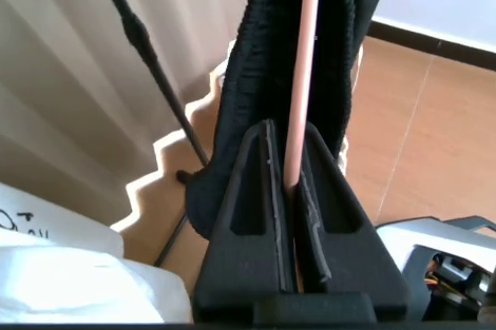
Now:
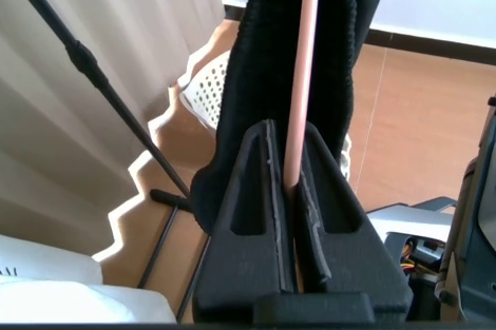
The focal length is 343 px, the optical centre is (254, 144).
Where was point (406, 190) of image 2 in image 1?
[438, 204]
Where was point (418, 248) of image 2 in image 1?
[444, 265]
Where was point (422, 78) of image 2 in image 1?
[467, 90]
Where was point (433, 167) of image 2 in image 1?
[467, 183]
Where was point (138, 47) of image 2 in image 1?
[182, 28]
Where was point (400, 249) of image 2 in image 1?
[426, 264]
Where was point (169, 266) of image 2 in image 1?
[187, 247]
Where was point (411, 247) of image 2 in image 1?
[436, 263]
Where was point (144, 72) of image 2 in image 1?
[184, 53]
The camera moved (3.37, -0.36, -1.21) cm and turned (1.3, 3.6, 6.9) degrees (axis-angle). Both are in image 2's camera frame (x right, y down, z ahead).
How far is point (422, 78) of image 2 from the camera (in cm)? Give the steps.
Match in image 1: (467, 90)
Lens distortion: small
With the camera's turn undone = (467, 90) rotated by (-1.3, -3.6, -6.9) degrees = (430, 77)
Shift in x = 430 − 422 = 8 px, too small to triangulate
Estimated depth ≈ 149.4 cm
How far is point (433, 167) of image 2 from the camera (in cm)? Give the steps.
Match in image 1: (467, 183)
Lens distortion: small
With the camera's turn undone = (467, 183) rotated by (-1.3, -3.6, -6.9) degrees = (442, 166)
Shift in x = 442 − 433 = 9 px, too small to triangulate
Estimated depth ≈ 129.5 cm
